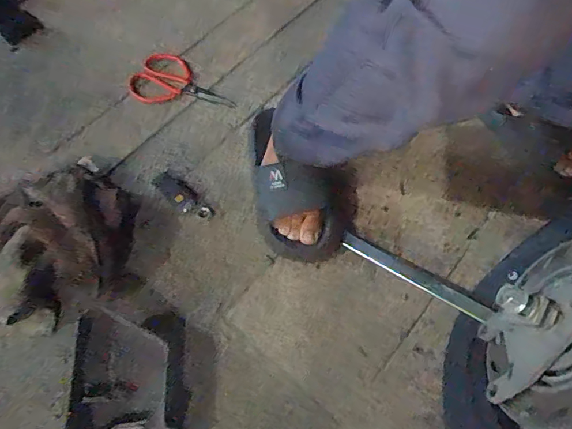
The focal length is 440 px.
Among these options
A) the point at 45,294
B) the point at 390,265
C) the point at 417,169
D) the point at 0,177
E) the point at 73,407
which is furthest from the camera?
the point at 0,177

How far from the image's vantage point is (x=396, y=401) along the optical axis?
21.02 inches

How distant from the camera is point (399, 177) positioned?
2.201 ft

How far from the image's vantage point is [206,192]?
2.210 ft

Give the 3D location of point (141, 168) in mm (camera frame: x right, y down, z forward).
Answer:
(-227, -73, 690)

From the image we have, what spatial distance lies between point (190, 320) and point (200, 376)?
2.87 inches

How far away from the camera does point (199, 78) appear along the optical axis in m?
0.767

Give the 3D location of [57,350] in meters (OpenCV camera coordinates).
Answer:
(-0.290, 0.173, 0.557)

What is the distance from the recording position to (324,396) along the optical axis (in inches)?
21.37

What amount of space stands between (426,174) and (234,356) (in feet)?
1.283

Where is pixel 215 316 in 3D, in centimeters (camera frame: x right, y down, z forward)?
(-9.4, 13.7, 58.5)

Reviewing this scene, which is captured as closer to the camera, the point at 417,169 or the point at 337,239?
the point at 337,239

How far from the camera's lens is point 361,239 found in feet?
2.056

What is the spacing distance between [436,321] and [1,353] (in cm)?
55.8

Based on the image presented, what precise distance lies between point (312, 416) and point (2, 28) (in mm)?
852

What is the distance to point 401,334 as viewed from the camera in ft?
1.873

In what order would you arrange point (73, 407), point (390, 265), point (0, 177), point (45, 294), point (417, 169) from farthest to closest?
point (0, 177), point (417, 169), point (390, 265), point (45, 294), point (73, 407)

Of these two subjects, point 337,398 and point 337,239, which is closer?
point 337,398

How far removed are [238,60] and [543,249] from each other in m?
0.574

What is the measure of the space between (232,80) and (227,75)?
1.5 cm

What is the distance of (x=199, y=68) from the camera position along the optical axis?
0.778 meters

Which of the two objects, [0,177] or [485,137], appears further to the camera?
[0,177]

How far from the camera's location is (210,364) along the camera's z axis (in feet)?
1.833
